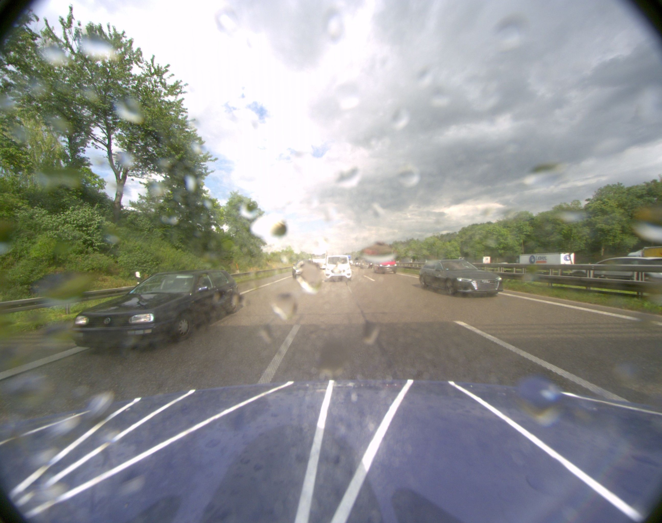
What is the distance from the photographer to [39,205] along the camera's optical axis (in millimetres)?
12561

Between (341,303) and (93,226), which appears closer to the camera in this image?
(341,303)

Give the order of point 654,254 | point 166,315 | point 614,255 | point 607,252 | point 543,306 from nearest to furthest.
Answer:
1. point 166,315
2. point 543,306
3. point 654,254
4. point 614,255
5. point 607,252

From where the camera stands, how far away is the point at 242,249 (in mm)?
33048

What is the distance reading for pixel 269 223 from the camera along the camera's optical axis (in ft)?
129

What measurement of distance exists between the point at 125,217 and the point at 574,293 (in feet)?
86.9

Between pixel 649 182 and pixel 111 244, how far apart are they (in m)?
95.4

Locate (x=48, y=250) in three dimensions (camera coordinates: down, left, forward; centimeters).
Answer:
(-60, 1247, 1022)

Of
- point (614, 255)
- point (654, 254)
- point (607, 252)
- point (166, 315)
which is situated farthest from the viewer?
point (607, 252)

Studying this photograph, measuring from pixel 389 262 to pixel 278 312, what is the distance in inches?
779

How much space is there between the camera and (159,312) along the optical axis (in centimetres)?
436

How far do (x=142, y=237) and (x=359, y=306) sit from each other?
18.0 metres

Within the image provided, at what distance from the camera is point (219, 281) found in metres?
6.69

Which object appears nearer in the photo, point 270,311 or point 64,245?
point 270,311

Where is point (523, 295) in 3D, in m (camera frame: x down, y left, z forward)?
(1.26, -7.78, 9.47)

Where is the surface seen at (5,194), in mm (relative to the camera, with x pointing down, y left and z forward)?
(-3352, 15842, 11278)

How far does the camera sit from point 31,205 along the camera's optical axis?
40.5 ft

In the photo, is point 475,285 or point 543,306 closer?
point 543,306

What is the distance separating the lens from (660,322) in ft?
17.8

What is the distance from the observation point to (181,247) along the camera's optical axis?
67.0 feet

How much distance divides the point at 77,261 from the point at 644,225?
101m

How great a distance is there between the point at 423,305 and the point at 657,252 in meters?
51.2

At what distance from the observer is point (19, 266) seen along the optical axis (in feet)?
29.3
